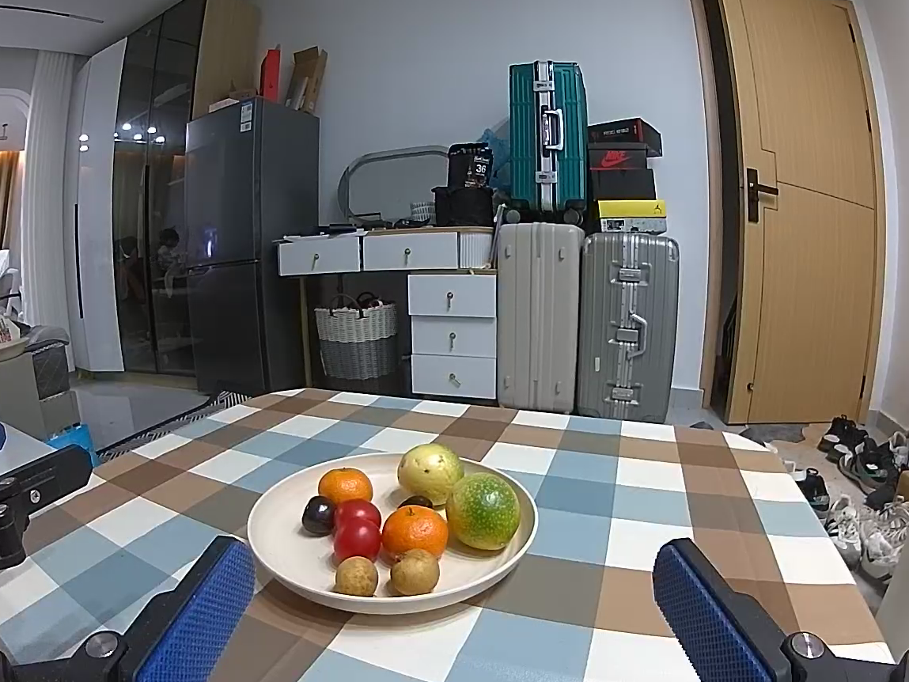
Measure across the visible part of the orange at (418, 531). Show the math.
Actual span ≈ 4.1 cm
Endpoints: (382, 530), (448, 532)
Apparent span = √((448 − 382)² + (532 − 530)²) = 66 px
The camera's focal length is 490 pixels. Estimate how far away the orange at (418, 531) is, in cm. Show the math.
Depth = focal length × actual span / apparent span = 490 × 4.1 / 66 = 30.4 cm
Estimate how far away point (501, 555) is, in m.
0.312
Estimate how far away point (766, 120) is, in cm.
145.6
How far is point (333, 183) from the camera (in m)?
2.314
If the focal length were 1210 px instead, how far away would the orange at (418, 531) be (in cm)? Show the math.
Depth = focal length × actual span / apparent span = 1210 × 4.1 / 66 = 75.2 cm
